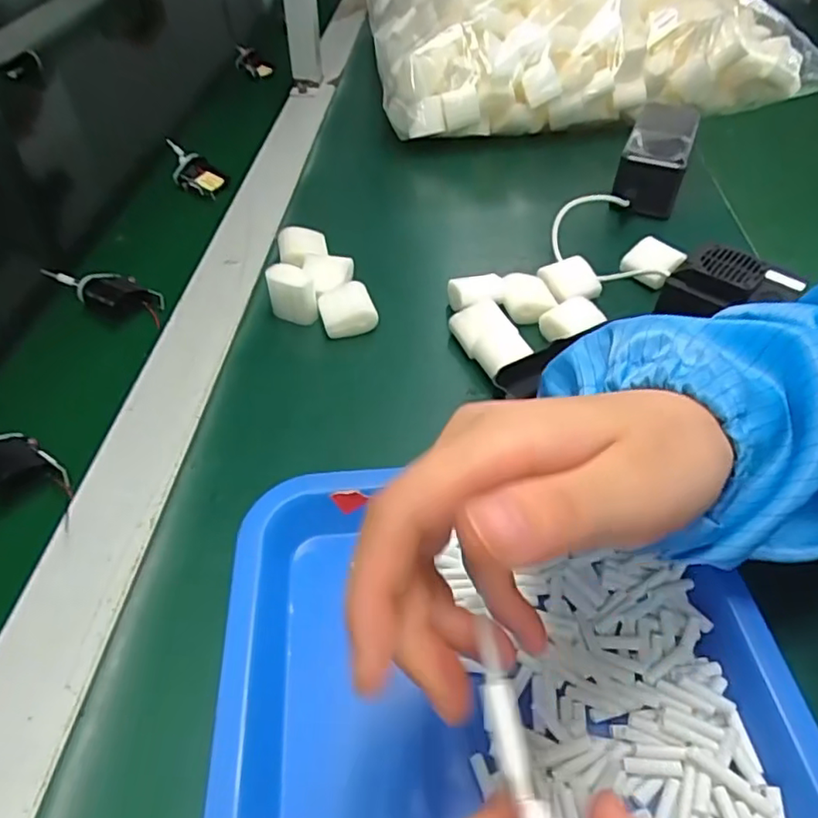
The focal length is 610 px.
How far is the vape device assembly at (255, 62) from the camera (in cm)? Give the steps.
Endpoints: (236, 48), (273, 74)
Physical size ≈ 6.0 cm
Size in pixels = √((273 − 236)² + (74 − 48)²) = 45 px
Depth = focal length × physical size / size in pixels = 610 × 6.0 / 45 = 81.3 cm
